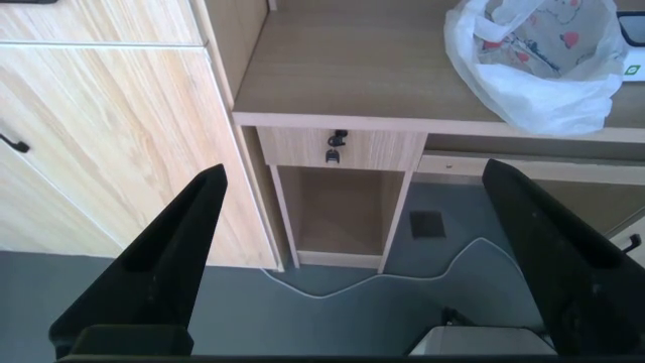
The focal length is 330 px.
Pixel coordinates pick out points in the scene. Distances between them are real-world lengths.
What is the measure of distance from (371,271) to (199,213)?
1062 millimetres

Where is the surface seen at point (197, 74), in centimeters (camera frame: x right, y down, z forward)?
(-18.3, -17.3, 47.9)

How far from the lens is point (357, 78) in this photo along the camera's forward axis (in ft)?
1.914

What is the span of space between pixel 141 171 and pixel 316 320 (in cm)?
66.6

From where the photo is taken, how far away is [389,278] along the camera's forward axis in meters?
1.099

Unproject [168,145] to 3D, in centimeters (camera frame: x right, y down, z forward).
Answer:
(-28.1, -8.5, 60.2)

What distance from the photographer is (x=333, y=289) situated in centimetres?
108.0

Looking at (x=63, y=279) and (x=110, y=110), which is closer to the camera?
(x=110, y=110)

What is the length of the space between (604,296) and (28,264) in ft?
5.077

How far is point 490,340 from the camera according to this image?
788 mm

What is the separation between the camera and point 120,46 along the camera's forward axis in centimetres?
45.0

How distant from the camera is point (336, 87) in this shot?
1.865 ft

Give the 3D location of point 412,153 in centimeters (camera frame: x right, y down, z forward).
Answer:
(16.7, -7.0, 60.6)

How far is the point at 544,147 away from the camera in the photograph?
0.601 metres

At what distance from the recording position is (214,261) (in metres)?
1.008

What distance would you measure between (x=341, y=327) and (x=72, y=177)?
0.804 m

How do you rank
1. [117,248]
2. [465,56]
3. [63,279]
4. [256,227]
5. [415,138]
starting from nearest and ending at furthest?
1. [465,56]
2. [415,138]
3. [256,227]
4. [117,248]
5. [63,279]

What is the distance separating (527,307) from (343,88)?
3.145 ft

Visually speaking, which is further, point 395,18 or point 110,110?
point 395,18

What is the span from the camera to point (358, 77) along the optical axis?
1.920 feet

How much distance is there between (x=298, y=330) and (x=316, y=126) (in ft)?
2.318

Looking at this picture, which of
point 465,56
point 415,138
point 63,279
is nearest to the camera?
point 465,56

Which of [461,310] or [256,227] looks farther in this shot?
[461,310]
